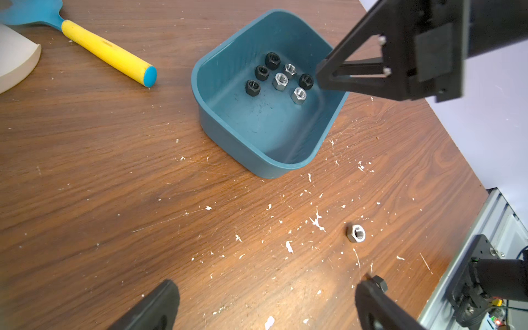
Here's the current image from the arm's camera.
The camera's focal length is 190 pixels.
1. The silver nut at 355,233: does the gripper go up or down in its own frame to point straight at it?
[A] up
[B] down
B
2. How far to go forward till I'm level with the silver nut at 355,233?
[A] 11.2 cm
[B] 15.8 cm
B
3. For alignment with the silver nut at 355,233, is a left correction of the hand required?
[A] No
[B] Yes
A
